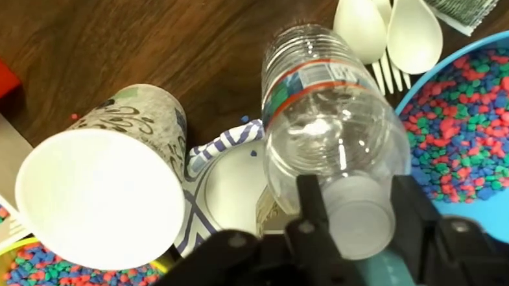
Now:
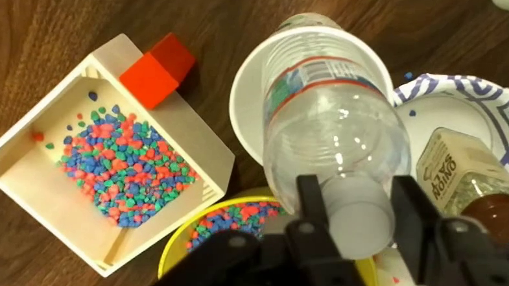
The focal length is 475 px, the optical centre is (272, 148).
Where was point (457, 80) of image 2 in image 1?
hidden
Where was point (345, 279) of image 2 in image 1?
on the gripper
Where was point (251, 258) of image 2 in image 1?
on the gripper
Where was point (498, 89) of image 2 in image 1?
hidden
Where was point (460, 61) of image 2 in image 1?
hidden
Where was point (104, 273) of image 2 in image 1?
out of view
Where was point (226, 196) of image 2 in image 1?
hidden
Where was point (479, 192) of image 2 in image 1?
hidden
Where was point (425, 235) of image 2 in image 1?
on the gripper
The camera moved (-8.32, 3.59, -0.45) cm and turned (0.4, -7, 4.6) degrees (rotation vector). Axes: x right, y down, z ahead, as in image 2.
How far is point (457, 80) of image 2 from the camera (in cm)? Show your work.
Same point in image 1: hidden, so can't triangulate
Depth by eye ≈ 32.6 cm
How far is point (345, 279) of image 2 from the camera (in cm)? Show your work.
Same point in image 1: it moves with the camera, so can't triangulate
Depth by eye ≈ 9.7 cm
